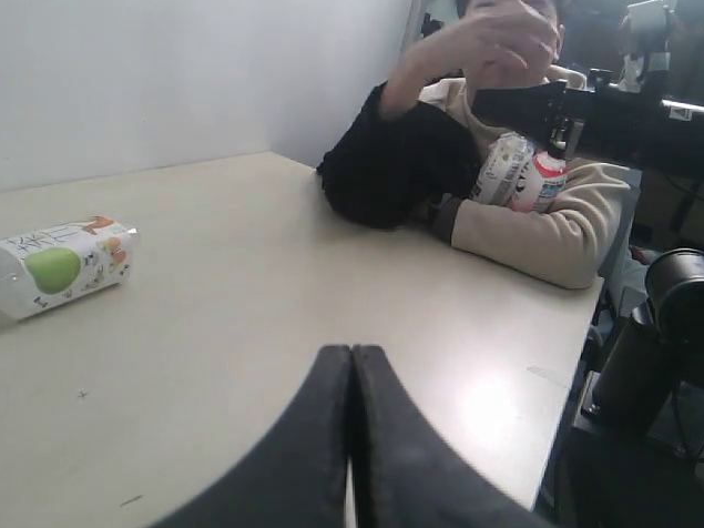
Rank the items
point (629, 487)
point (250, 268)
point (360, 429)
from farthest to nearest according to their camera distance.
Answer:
point (250, 268), point (629, 487), point (360, 429)

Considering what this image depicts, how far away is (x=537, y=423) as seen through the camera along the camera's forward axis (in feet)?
1.66

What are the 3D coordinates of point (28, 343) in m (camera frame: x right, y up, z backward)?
(-0.267, -0.065, -0.457)

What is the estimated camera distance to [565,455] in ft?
1.56

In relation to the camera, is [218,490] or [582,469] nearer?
[218,490]

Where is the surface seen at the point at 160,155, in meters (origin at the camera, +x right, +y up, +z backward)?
(-0.318, 0.180, -0.901)

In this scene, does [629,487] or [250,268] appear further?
[250,268]

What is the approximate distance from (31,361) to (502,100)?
1.470 ft

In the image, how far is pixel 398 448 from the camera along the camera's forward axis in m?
0.08

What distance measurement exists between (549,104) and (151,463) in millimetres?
411

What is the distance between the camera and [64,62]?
0.70 metres

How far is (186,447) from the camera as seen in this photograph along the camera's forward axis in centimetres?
39.3

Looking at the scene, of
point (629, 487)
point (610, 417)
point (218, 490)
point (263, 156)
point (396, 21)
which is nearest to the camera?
point (218, 490)

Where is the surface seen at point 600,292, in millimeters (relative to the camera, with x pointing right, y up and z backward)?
(376, -42, -836)

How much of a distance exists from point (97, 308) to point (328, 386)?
48.5 cm

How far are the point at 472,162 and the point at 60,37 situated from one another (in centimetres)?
63.3

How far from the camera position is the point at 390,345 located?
567 millimetres

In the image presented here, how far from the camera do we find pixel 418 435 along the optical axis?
0.08 meters

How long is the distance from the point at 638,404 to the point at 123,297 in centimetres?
49.2

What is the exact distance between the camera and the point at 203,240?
700 mm

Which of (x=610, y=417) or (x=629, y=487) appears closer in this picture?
(x=629, y=487)

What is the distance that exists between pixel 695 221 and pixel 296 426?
2.08 metres

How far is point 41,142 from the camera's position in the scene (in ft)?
2.35
